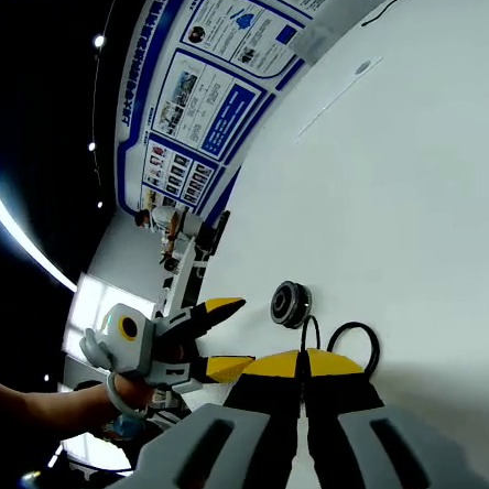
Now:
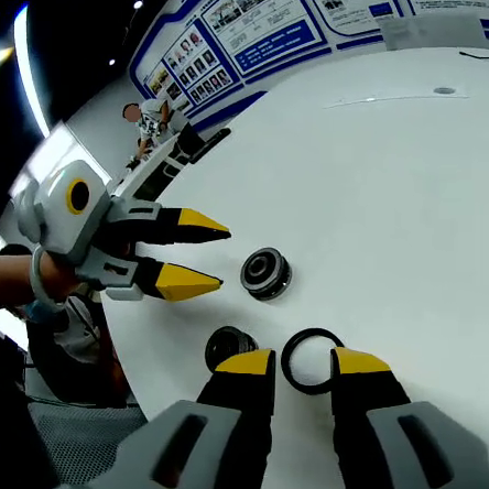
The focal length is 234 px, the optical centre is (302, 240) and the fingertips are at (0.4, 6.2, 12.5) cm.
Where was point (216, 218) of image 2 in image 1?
[231, 294]
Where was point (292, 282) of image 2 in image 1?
[313, 300]
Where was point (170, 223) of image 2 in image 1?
[202, 314]
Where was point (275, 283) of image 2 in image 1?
[297, 307]
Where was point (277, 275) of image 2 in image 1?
[296, 300]
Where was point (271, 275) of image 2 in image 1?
[291, 302]
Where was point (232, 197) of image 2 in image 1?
[250, 262]
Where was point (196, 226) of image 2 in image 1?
[220, 307]
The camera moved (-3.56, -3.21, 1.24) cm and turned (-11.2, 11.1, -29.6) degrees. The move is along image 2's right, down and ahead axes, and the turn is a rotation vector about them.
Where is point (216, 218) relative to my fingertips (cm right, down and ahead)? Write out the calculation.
Same point in image 1: (231, 294)
Lens distortion: too large to triangulate
Depth ≈ 31.7 cm
Right of the camera ≈ -12.4 cm
Down from the camera ≈ -3.2 cm
From the fingertips = (right, down, depth) - fingertips = (-12.4, -3.2, 31.7) - (0.4, 6.2, 12.5) = (-12.8, -9.4, 19.2) cm
Between the fingers? no
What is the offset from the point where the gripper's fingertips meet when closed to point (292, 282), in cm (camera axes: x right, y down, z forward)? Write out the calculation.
Same point in image 1: (313, 300)
Lens distortion: small
With the camera's turn undone = (313, 300) rotated by (11.2, -11.1, 29.6) degrees = (250, 242)
Disparity in x = 250 - 292 = -42 px
Pixels from centre = 250 - 302 = -52 px
Depth = (focal length * move right - pixels from centre * move ahead) / disparity = (234 * (-3.56) - (-52) * 1.24) / (-42) = (-833.04 - (-64.48)) / (-42) = -768.56 / (-42) = 18.3 cm
Right of the camera = (x - centre x) * depth / focal length = (292 - 302) * 18.3 / 234 = -0.8 cm
Down from the camera = (y - centre y) * depth / focal length = (282 - 240) * 18.3 / 234 = 3.3 cm
From the fingertips = (right, down, depth) - fingertips = (-0.8, 3.3, 18.3) - (0.4, 6.2, 12.5) = (-1.2, -2.9, 5.8) cm
Between the fingers? no
